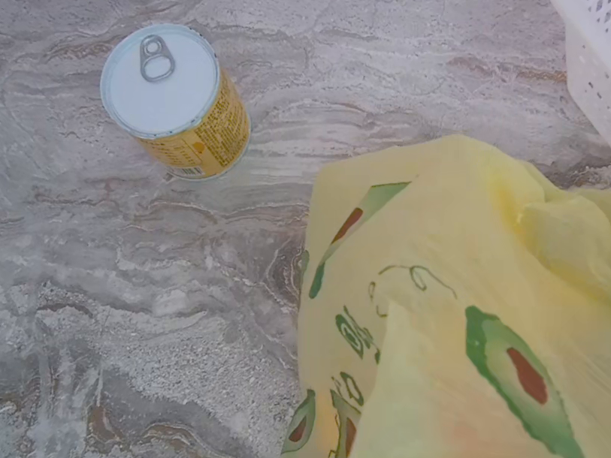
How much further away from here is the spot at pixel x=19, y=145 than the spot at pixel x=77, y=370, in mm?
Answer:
68 mm
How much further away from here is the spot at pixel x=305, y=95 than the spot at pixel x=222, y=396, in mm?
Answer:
60 mm
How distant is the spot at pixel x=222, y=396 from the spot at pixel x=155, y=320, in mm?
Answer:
70 mm
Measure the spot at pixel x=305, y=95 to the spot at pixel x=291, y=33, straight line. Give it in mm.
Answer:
53 mm
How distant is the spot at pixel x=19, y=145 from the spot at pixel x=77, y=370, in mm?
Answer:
171 mm
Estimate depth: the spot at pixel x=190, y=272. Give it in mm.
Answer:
380 mm
